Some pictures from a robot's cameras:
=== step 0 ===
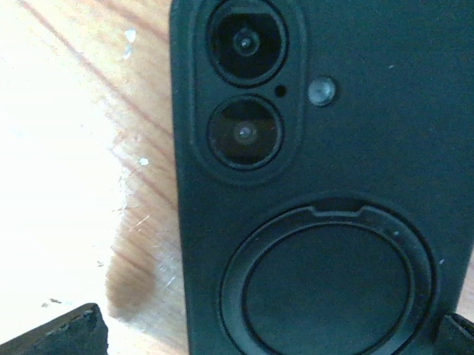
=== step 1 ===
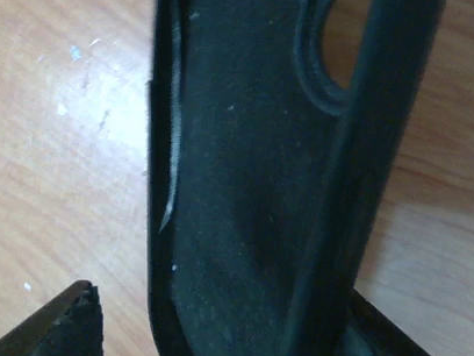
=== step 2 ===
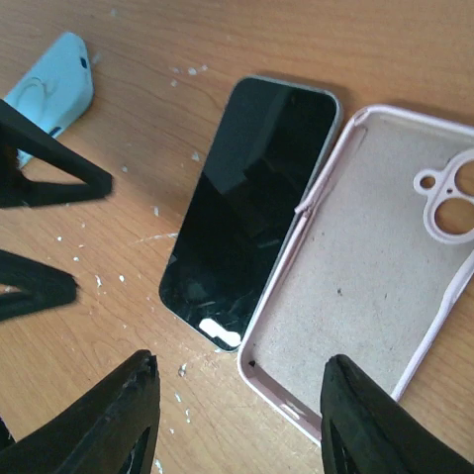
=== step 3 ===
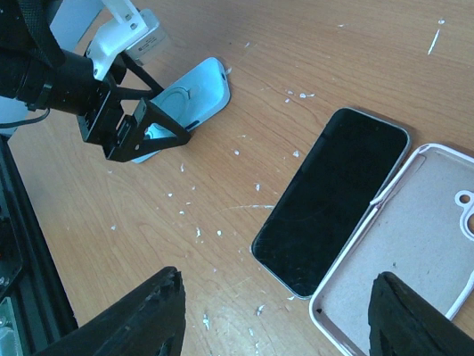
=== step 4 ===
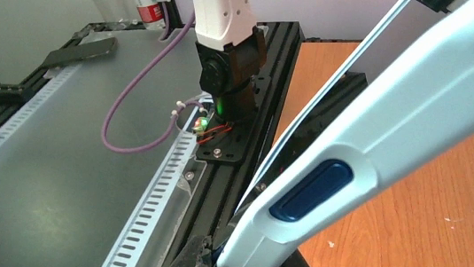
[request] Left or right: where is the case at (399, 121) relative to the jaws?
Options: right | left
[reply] right
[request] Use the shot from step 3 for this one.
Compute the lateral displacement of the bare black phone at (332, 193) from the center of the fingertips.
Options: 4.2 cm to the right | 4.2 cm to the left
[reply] 4.2 cm to the right
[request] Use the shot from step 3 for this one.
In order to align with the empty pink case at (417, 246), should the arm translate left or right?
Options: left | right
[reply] right
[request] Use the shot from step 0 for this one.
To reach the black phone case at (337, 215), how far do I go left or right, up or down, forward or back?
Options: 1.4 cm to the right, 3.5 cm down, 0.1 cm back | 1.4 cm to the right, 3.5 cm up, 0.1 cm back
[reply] 1.4 cm to the right, 3.5 cm up, 0.1 cm back
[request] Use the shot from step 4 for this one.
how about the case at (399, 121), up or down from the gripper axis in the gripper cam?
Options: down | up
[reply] up
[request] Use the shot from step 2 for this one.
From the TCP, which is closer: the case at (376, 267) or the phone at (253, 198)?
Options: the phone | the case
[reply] the case
